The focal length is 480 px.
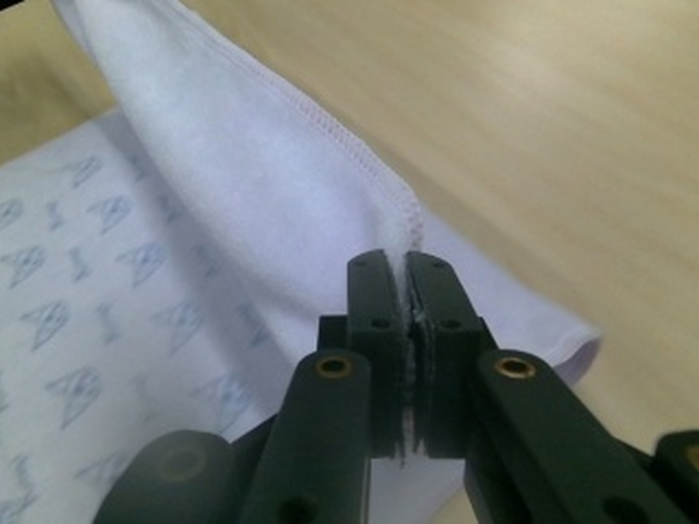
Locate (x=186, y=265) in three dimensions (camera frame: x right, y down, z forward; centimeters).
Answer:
(-9.7, 0.2, 28.4)

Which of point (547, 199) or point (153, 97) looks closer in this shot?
point (153, 97)

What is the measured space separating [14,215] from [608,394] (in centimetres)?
37.7

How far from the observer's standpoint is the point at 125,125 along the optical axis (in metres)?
0.363

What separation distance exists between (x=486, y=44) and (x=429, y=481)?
323 millimetres

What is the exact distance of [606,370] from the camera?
0.226m

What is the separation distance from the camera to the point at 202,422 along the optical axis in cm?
22.9

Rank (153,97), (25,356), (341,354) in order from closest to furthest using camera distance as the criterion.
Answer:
(341,354) < (153,97) < (25,356)

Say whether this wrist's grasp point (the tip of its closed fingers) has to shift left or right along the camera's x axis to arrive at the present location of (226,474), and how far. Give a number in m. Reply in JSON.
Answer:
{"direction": "left", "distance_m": 0.023}

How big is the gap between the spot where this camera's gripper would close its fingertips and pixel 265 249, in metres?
0.057

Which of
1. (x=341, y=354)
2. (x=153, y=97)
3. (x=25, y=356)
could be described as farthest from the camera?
(x=25, y=356)

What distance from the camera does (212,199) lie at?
16.4cm

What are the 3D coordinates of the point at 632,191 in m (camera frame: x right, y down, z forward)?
(0.168, -0.042, 0.280)

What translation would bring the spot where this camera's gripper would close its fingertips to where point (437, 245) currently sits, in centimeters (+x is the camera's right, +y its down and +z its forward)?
(4.1, -1.6, 16.0)

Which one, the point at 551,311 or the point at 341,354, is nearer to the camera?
the point at 341,354

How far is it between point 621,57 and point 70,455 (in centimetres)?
42.9

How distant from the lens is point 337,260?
0.135 metres

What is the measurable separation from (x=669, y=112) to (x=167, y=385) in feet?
1.154

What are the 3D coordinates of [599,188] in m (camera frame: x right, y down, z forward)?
(0.150, -0.044, 0.283)

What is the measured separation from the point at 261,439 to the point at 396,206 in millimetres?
76

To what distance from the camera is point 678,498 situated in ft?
0.169

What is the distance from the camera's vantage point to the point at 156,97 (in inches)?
6.93

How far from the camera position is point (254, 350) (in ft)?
0.810

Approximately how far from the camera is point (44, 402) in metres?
0.247

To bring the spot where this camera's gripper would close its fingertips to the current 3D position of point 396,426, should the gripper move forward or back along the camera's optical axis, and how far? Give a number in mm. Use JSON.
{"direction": "back", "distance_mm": 32}

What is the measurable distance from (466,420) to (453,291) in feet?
0.079
